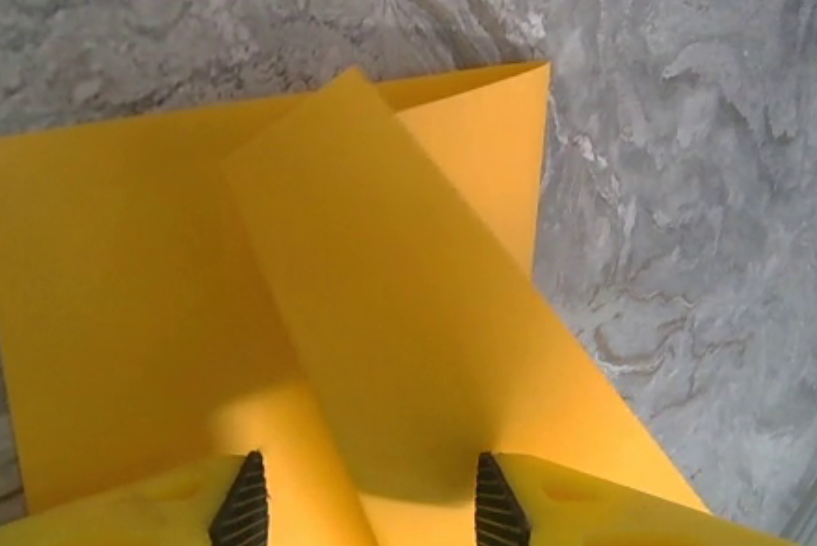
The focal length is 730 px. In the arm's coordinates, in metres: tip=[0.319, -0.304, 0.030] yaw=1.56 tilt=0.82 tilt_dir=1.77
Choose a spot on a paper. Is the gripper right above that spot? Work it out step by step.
Paper: at (352, 274)
Where the gripper would land: (340, 475)
Error right in the picture ≈ 0.004 m
Error up in the picture ≈ 0.027 m
Picture right, in the arm's axes = (cos(yaw), sin(yaw)) = (cos(1.56), sin(1.56)) = (0.011, 1.000)
Picture up, in the arm's axes = (-sin(yaw), cos(yaw)) = (-1.000, 0.011)
Move = error right * picture right + error up * picture up = 0.004 * (0.011, 1.000) + 0.027 * (-1.000, 0.011) = (-0.027, 0.004) m
New position = tip + move = (0.319, -0.304) + (-0.027, 0.004) = (0.292, -0.300) m
Distance to move = sqrt((-0.027)^2 + 0.004^2) = 0.027 m
Lined up (within 0.02 m)? 0.027 >= 0.02, so no
